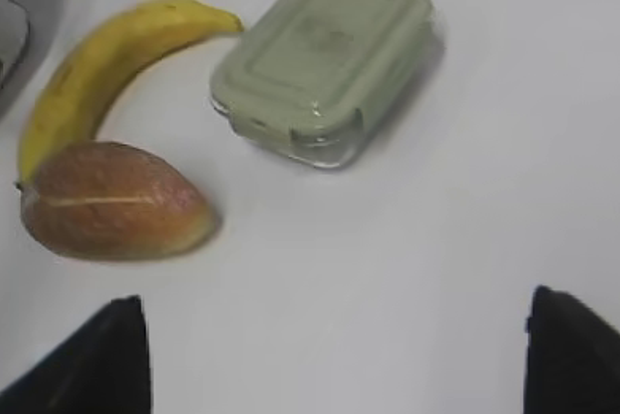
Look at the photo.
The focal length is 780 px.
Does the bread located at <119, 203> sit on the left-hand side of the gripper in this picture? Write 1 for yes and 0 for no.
1
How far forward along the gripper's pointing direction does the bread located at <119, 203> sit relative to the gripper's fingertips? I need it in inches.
about 11.3 inches
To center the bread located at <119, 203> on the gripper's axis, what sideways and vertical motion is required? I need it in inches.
left: 4.4 inches, down: 4.4 inches
